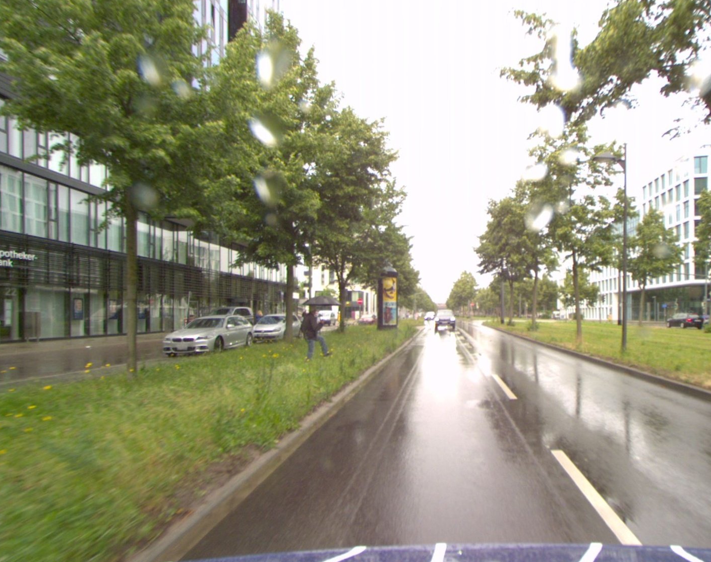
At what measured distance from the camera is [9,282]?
24.0m

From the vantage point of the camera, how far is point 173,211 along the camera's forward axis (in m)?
8.95

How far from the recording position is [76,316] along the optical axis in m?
27.8

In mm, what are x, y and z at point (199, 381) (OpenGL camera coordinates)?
(-3214, -2205, -10642)

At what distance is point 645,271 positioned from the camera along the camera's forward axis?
3304cm

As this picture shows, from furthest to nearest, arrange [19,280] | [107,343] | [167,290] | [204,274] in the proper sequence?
[204,274]
[167,290]
[107,343]
[19,280]

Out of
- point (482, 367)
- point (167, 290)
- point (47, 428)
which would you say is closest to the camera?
point (47, 428)

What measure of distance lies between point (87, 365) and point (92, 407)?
10094 mm

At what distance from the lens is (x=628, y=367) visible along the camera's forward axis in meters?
10.5

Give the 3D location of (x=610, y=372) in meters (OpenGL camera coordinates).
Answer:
(6.49, -2.28, -10.46)

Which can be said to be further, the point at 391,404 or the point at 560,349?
the point at 560,349

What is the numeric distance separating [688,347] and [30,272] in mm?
29532

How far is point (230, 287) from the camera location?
4437cm

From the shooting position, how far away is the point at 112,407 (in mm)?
7218

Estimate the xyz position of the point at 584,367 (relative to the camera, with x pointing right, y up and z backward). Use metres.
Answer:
(6.87, -2.54, -12.48)

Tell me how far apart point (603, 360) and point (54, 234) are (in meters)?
26.5

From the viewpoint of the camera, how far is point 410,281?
4758cm

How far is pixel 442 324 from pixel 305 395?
33213 mm

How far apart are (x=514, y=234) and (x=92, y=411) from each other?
77.3 feet

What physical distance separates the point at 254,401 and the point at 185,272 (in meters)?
33.3

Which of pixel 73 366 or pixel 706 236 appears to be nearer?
pixel 73 366

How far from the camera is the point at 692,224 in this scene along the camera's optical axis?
6575cm

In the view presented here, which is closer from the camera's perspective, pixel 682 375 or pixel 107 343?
pixel 682 375
